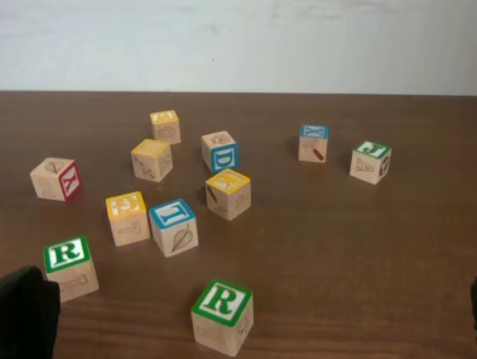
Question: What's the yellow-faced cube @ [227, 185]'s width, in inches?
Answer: 1.5 in

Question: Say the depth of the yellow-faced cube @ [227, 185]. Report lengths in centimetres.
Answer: 36.9 cm

